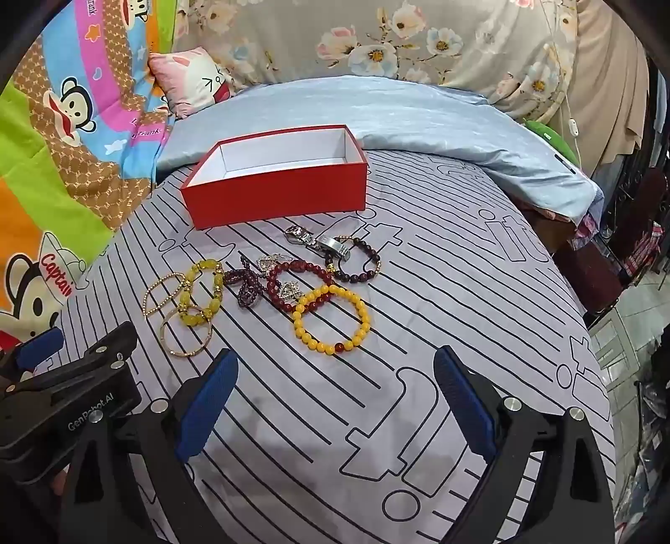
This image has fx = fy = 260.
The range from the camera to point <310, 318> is 0.224 meters.
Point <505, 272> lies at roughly 0.248 meters from the camera.
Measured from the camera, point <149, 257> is 0.277 meters away.
